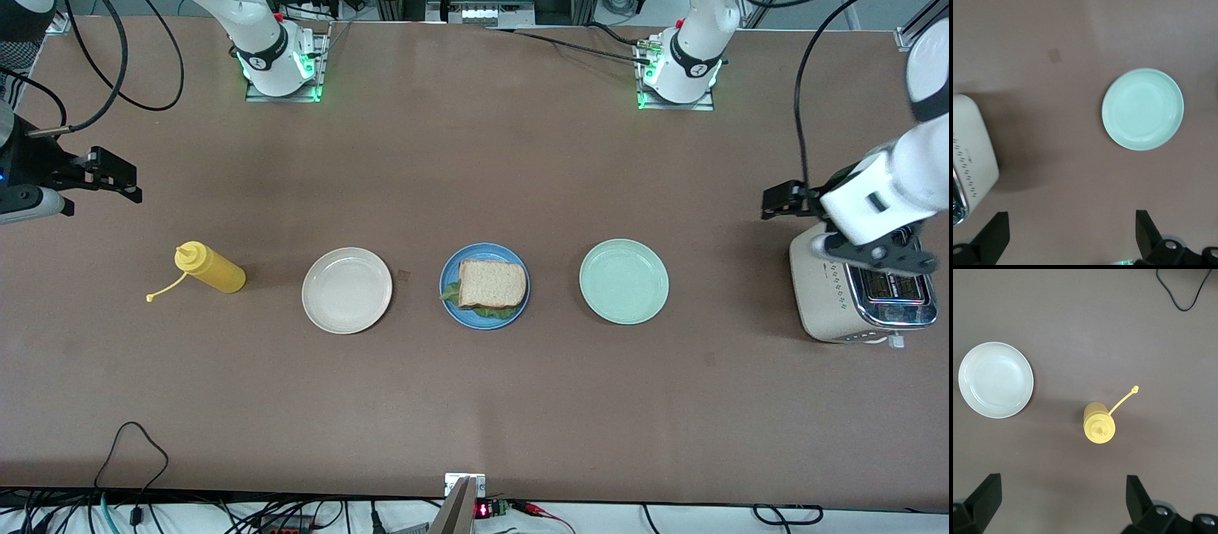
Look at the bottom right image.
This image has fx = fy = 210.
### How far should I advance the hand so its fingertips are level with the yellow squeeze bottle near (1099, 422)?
25.4 centimeters

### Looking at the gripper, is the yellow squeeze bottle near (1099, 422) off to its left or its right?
right

